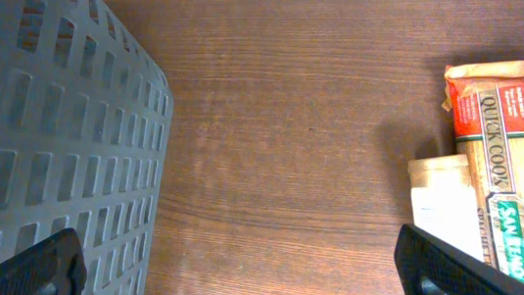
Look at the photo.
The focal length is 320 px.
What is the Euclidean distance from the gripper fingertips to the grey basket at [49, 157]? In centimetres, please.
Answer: 12.8 centimetres, roughly.
